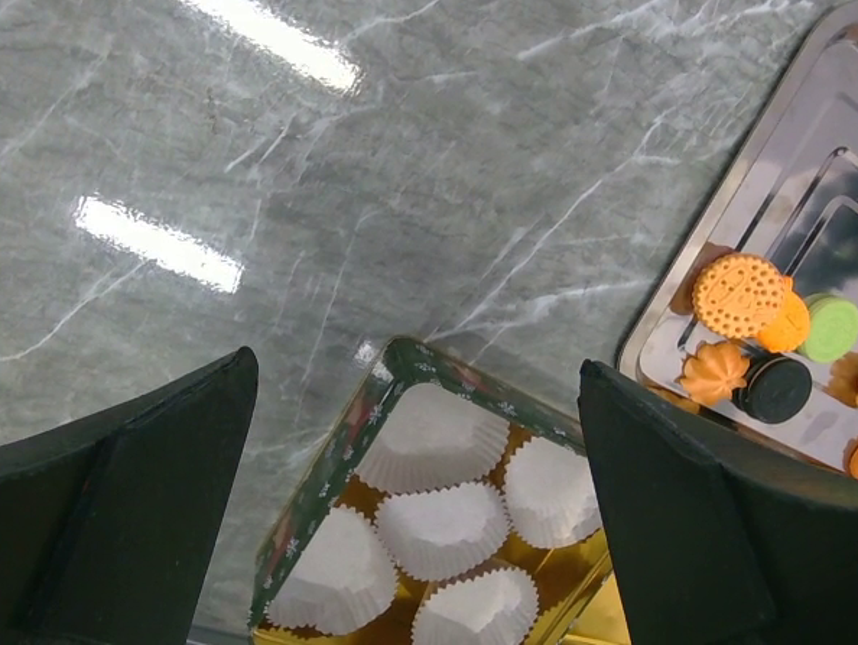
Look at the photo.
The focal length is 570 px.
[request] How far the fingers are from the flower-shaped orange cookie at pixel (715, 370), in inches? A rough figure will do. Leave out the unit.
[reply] 10
